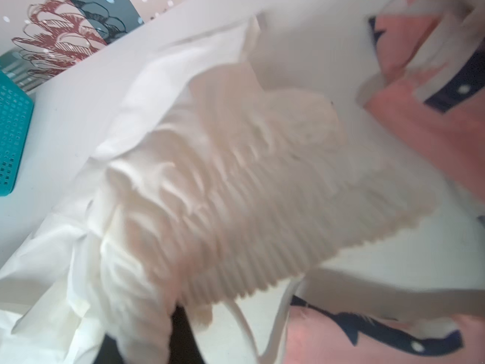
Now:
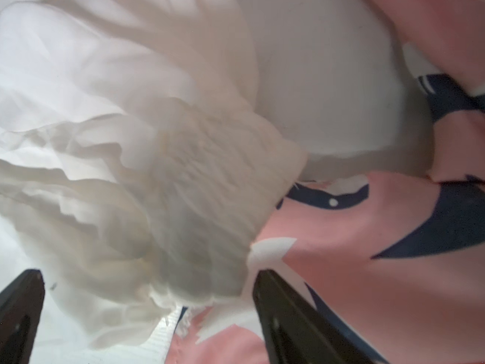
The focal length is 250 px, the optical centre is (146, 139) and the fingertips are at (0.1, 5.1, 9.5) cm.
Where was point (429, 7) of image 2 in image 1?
[466, 154]
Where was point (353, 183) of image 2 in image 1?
[439, 327]
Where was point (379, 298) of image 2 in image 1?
out of view
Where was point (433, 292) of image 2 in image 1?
out of view
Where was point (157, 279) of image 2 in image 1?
out of view
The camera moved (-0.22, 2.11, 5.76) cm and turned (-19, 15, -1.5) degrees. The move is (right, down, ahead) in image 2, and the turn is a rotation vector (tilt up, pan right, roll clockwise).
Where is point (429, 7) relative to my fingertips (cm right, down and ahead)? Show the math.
Same point in image 1: (466, 154)
Lens distortion: small
With the camera's turn undone = (466, 154) rotated by (19, -15, 1.5) degrees = (341, 81)
Shift in x = 341 - 429 = -88 px
Pixels from centre = 341 - 146 = 195 px
Depth = (focal length · move right - pixels from centre · move ahead) / shift = (250 · (-0.22) - 195 · 5.76) / (-88) = (-55 - 1123.2) / (-88) = -1178.2 / (-88) = 13.4 cm
Right of the camera ≈ 15.3 cm
Down from the camera ≈ -6.7 cm
Offset = (right, down, depth) - fingertips = (15.3, -6.7, 13.4) - (0.1, 5.1, 9.5) = (15.2, -11.8, 3.9) cm
Between the fingers? no
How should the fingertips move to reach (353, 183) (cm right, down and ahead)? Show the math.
Same point in image 1: (439, 327)
Lens distortion: small
With the camera's turn undone = (439, 327) rotated by (19, -15, 1.5) degrees = (289, 202)
Shift in x = 289 - 353 = -64 px
Pixels from centre = 289 - 146 = 143 px
Depth = (focal length · move right - pixels from centre · move ahead) / shift = (250 · (-0.22) - 143 · 5.76) / (-64) = (-55 - 823.68) / (-64) = -878.68 / (-64) = 13.7 cm
Right of the camera ≈ 11.4 cm
Down from the camera ≈ 2.2 cm
Offset = (right, down, depth) - fingertips = (11.4, 2.2, 13.7) - (0.1, 5.1, 9.5) = (11.3, -2.9, 4.2) cm
Between the fingers? no
